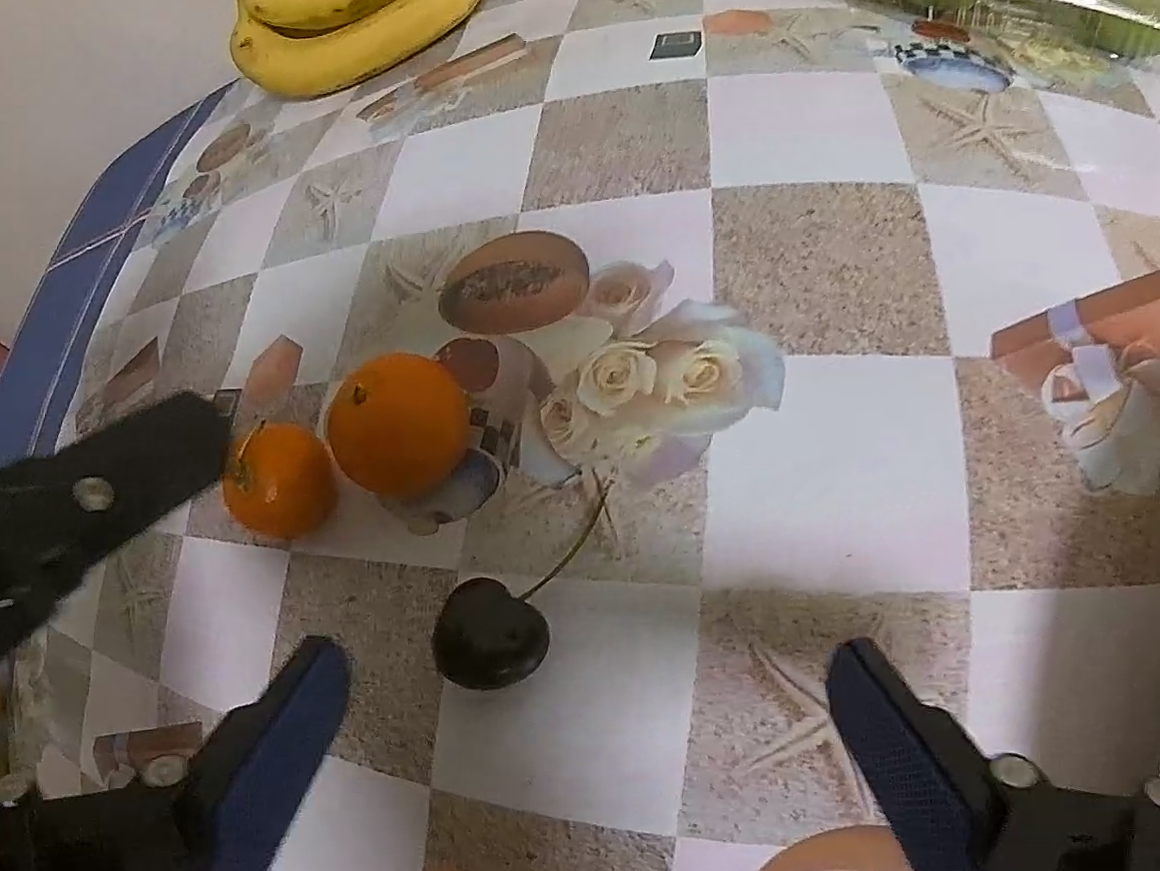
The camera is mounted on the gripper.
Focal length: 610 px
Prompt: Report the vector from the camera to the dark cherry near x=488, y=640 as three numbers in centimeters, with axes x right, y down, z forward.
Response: (-2.2, 3.8, 13.6)

